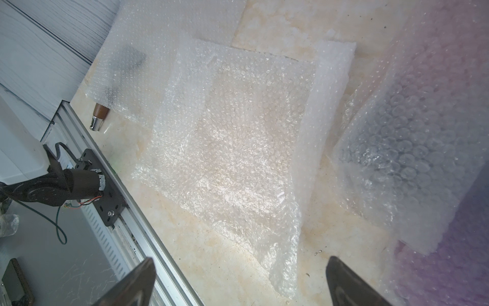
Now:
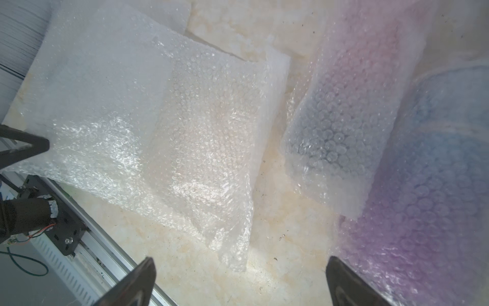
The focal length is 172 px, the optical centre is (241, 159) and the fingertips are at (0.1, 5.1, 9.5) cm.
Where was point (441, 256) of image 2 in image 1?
out of view
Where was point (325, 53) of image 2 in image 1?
[407, 50]
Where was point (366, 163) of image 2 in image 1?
[454, 188]
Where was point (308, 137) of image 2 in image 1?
[375, 147]
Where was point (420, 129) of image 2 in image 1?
out of view
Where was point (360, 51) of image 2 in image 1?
[462, 47]
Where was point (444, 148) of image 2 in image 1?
out of view
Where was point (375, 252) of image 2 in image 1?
[452, 300]
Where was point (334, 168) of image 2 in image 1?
[409, 188]
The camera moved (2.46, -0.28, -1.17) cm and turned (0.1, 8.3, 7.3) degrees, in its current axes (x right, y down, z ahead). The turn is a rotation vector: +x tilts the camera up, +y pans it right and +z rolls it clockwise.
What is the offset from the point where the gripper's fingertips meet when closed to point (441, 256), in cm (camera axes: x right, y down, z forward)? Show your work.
Match in image 1: out of view, so can't triangulate
Estimated depth ≈ 14.1 cm
Right of the camera ≈ 16.5 cm
Down from the camera ≈ 7.5 cm
From the fingertips = (right, down, depth) − fingertips = (16.5, 7.5, 14.1) − (0.1, 5.1, 9.5) = (16.4, 2.4, 4.6) cm
Between the fingers? no
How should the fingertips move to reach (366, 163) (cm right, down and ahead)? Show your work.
Match in image 1: (454, 188)
Lens distortion: small
Corrected for the turn = (454, 188) rotated by (-0.1, -8.3, -7.3) degrees = (402, 162)
Disparity in x = 402 − 366 = 36 px
Pixels from centre = 402 − 241 = 161 px
Depth = (focal length × move right − pixels from centre × move ahead) ÷ disparity = (172 × 2.46 − 161 × (-1.17)) ÷ 36 = (423.12 − (-188.37)) ÷ 36 = 611.49 ÷ 36 = 17.0 cm
Right of the camera = (x − centre x) × depth ÷ focal length = (366 − 241) × 17.0 ÷ 172 = 12.4 cm
Down from the camera = (y − centre y) × depth ÷ focal length = (163 − 159) × 17.0 ÷ 172 = 0.4 cm
From the fingertips = (right, down, depth) − fingertips = (12.4, 0.4, 17.0) − (0.1, 5.1, 9.5) = (12.3, -4.7, 7.5) cm
Between the fingers? no
